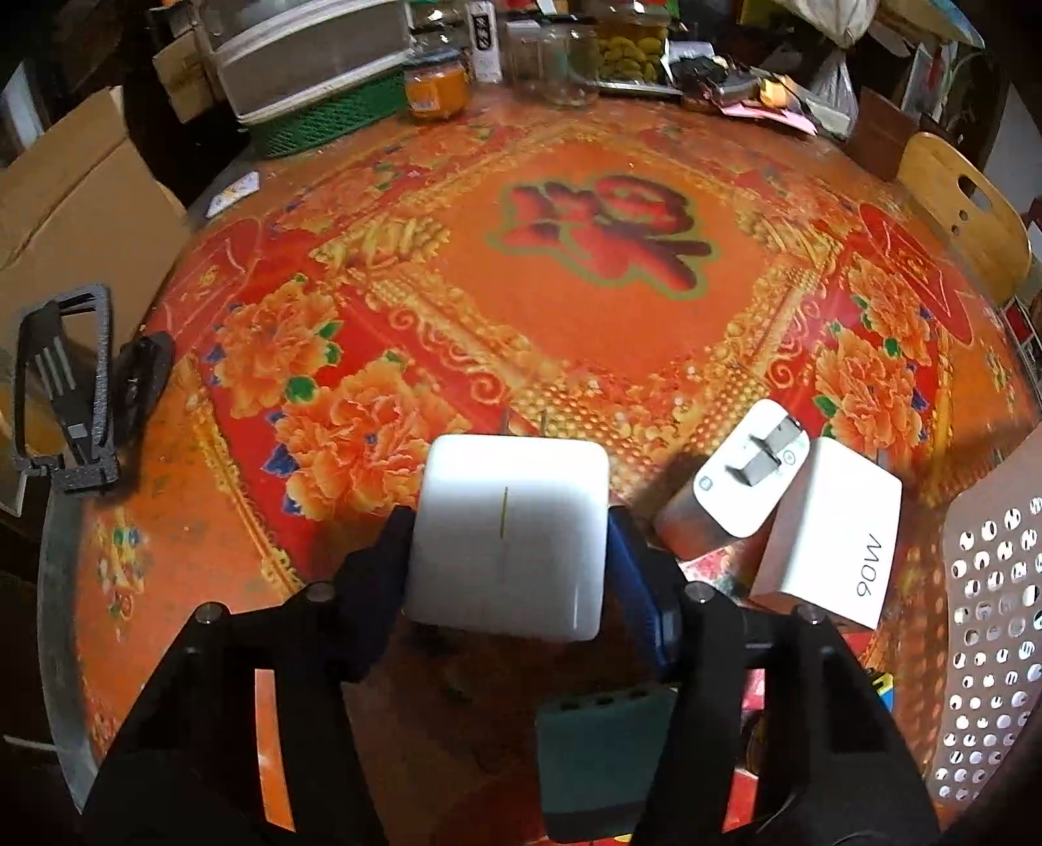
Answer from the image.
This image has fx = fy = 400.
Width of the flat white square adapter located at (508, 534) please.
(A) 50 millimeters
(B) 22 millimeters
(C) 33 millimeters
A
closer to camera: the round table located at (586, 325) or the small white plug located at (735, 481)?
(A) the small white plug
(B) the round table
A
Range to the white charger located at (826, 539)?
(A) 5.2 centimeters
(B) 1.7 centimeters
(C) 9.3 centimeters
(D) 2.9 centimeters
C
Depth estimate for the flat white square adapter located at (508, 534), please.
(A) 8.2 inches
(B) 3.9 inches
B
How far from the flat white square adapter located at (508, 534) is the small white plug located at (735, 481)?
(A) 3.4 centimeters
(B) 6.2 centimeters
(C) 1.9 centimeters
B
